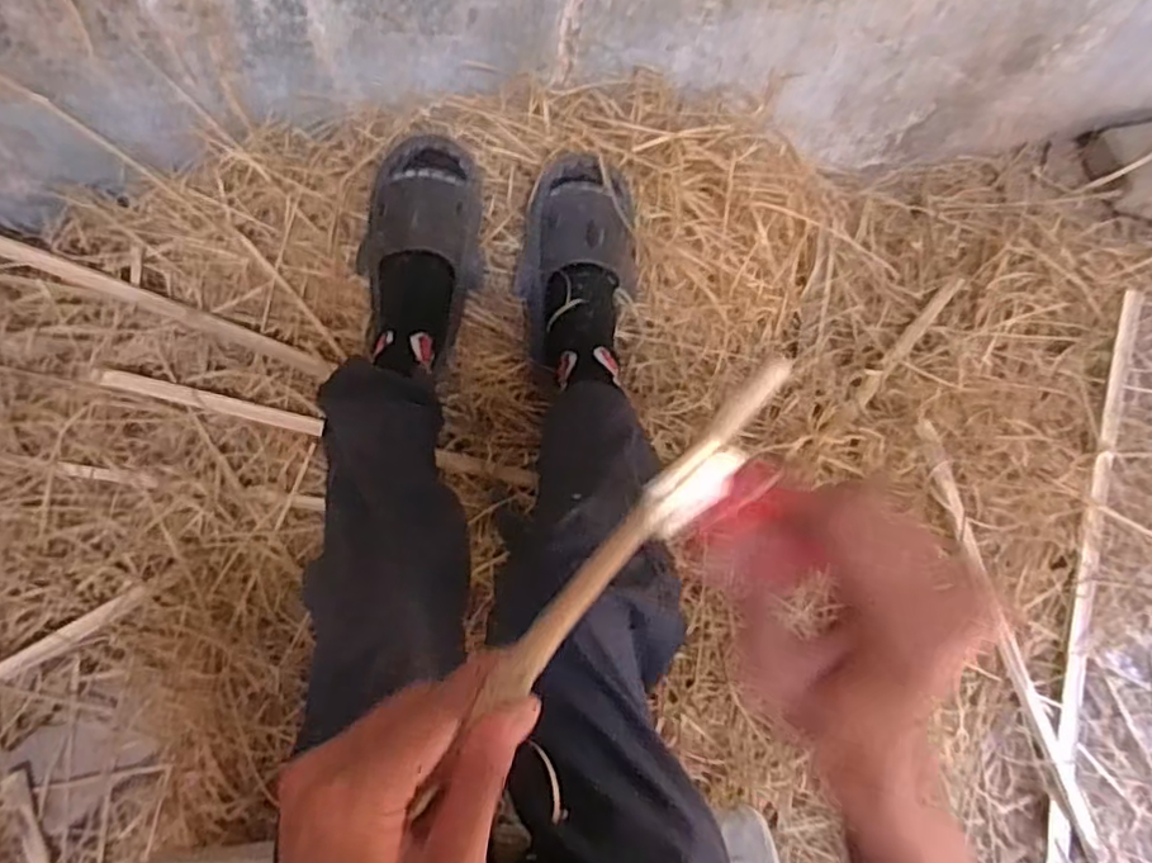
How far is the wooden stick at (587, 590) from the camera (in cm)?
27.3
